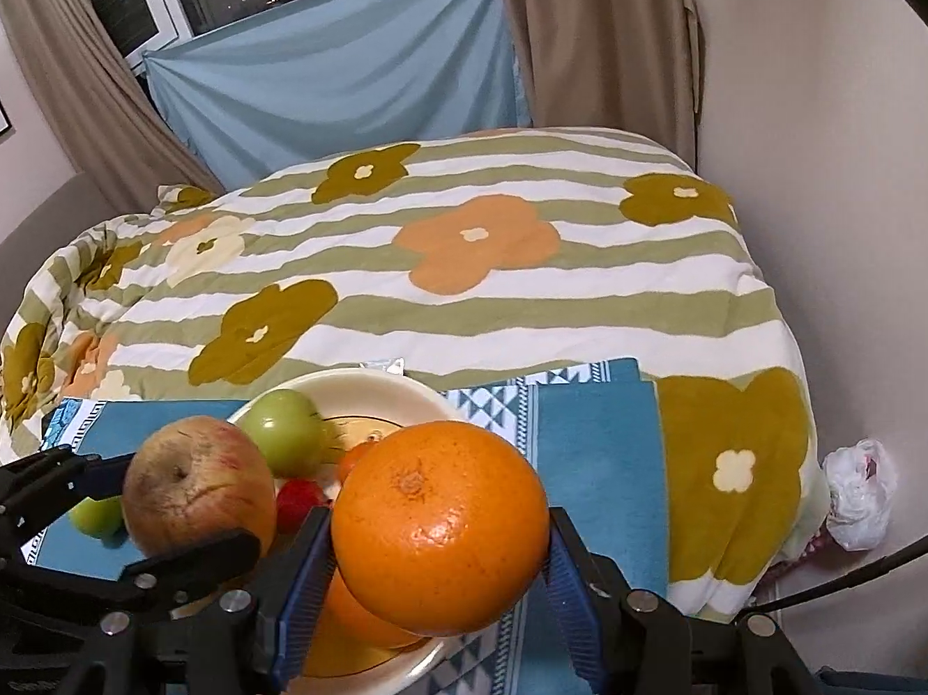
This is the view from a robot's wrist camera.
the dimpled orange tangerine at pixel 440,517 width estimate	2 inches
3D dist the small red fruit at pixel 296,498 to the dimpled orange tangerine at pixel 440,517	6 inches
the blue cloth at pixel 397,54 distance from lens	39 inches
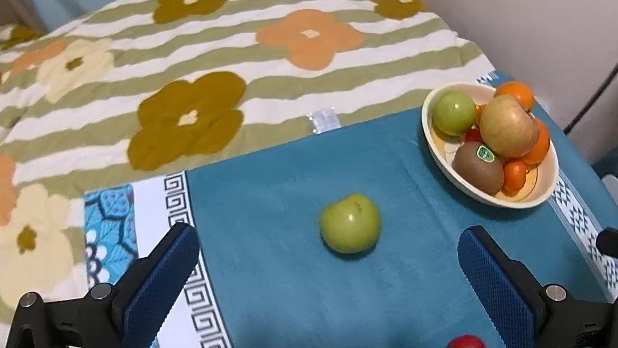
the green apple at pixel 350,220 width estimate	2 inches
3D dist the green apple at pixel 350,220 to the blue cloth at pixel 338,344	4 inches
the flowered striped blanket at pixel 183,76 distance from lens	26 inches
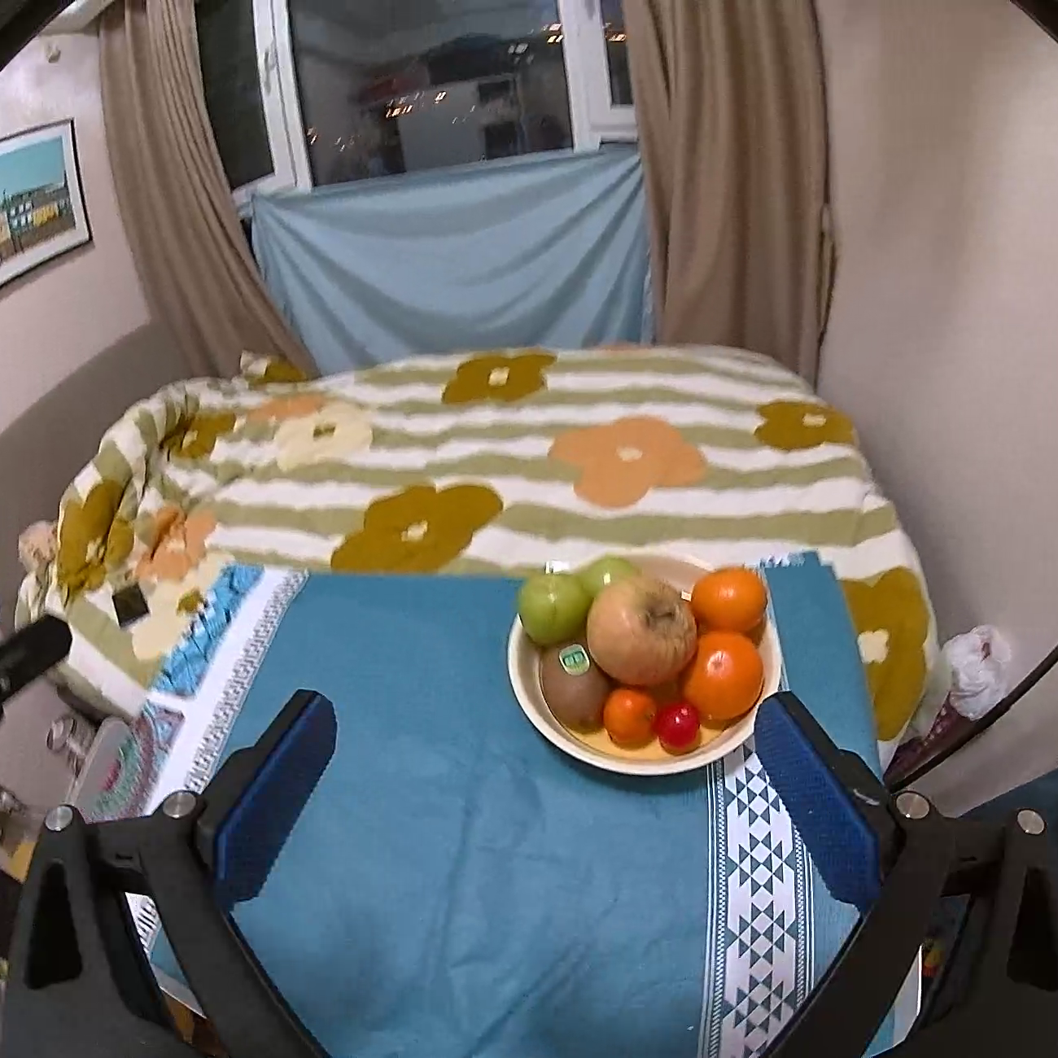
the brown apple width estimate	3 inches
3D dist the kiwi at pixel 574,688 to the red cherry tomato at pixel 678,721	3 inches
the red cherry tomato distance from lens	12 inches
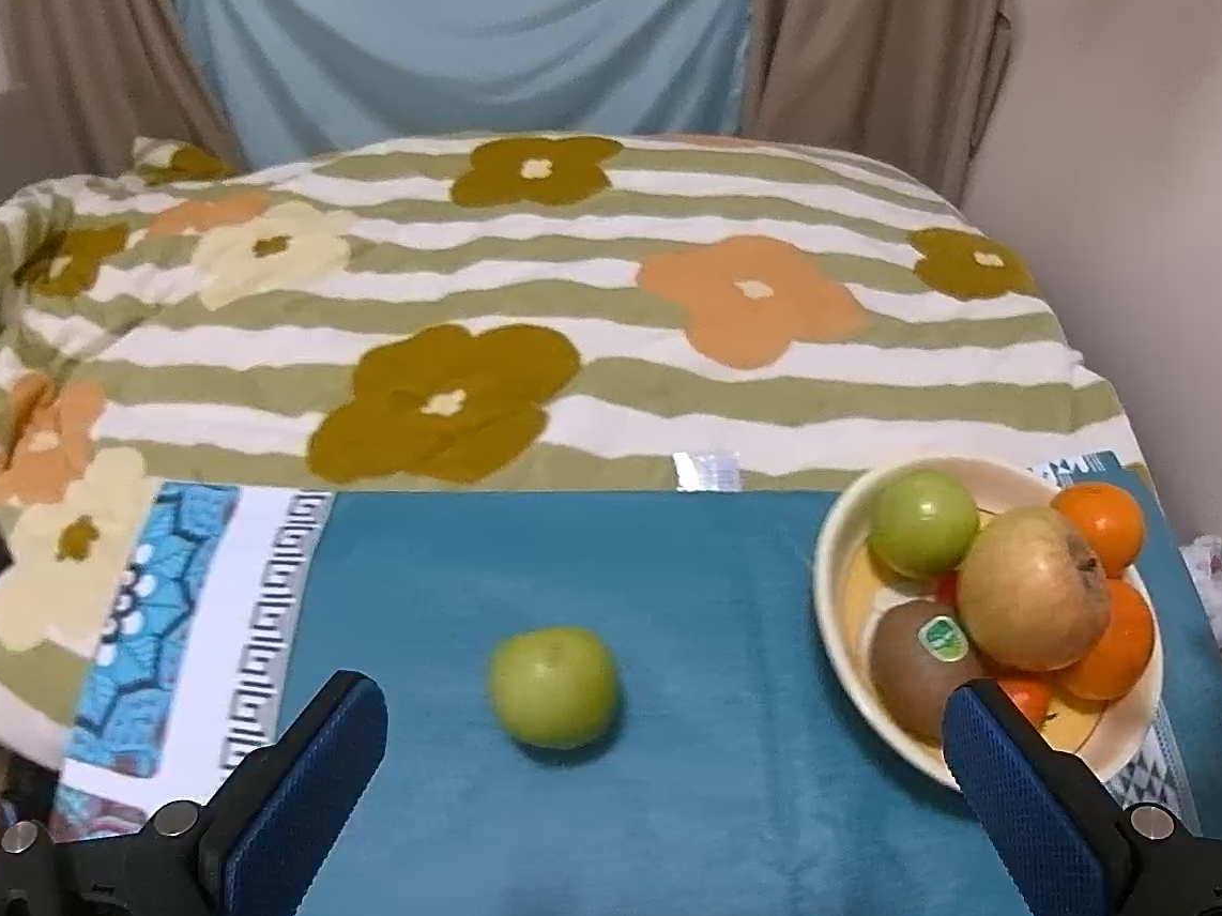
3D dist the green apple at pixel 555,677 to the flowered striped blanket at pixel 532,310	23 inches
the green apple at pixel 555,677 distance from lens	9 inches
